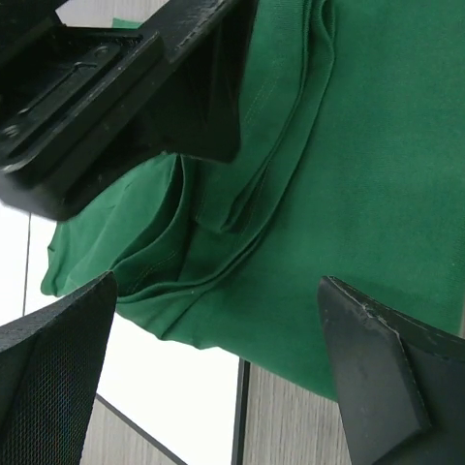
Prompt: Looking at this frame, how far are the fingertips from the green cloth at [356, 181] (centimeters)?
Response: Estimated at 7.8cm.

